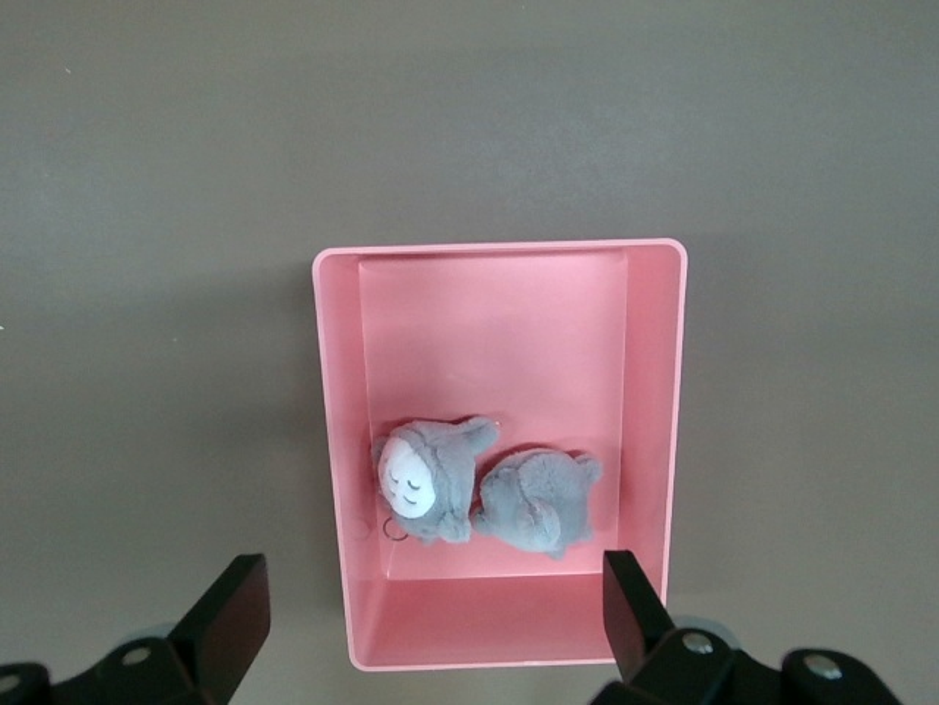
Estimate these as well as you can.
Along the approach direction, how far must the gripper still advance to reach the pink bin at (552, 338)?
Approx. 31.8 cm

For alignment with the pink bin, how much vertical motion in the tool frame does the gripper need?
3.7 cm up

What's the straight-line gap from fingertip to the plush toy at (533, 495)?
Approx. 27.7 cm

lateral offset of the pink bin from the gripper fingers?
8.0 cm to the right

